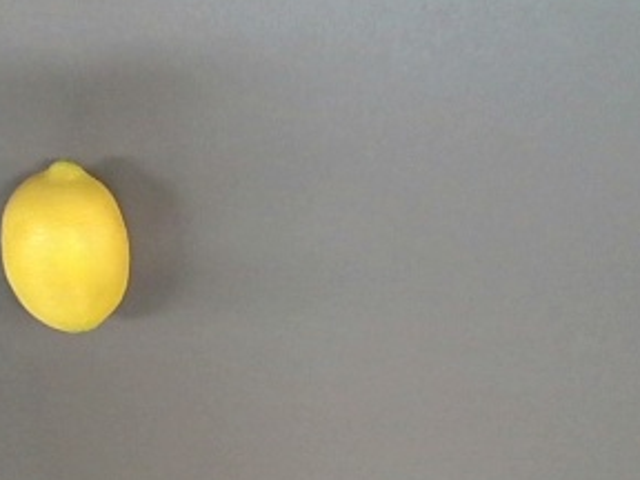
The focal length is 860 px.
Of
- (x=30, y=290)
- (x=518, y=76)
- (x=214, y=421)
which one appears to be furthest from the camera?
(x=214, y=421)

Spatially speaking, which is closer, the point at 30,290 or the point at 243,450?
the point at 30,290

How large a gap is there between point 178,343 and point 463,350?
16.7cm

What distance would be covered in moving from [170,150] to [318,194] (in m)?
0.085

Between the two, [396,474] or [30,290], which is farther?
[396,474]

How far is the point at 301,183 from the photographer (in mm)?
479

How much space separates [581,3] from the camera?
469mm

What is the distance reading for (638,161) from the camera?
49.4 centimetres

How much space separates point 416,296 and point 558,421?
0.122 m

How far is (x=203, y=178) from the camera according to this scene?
473 mm

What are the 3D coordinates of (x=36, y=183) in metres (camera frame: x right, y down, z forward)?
(-0.144, -0.029, 0.426)

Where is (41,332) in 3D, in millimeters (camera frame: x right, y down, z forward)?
(-163, 54, 486)

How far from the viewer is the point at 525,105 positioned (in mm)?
480

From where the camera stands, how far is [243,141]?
1.541 ft

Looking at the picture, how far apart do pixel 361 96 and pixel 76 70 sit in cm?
15.2

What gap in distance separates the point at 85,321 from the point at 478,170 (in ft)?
0.750

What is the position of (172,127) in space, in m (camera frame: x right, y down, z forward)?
(-0.080, -0.060, 0.464)

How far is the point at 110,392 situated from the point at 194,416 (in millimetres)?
53

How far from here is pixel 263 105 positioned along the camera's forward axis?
0.466 m

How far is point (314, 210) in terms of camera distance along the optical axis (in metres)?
0.484

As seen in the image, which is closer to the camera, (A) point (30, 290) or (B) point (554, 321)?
(A) point (30, 290)

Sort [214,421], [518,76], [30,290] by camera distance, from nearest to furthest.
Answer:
[30,290]
[518,76]
[214,421]

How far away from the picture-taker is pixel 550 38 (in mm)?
472
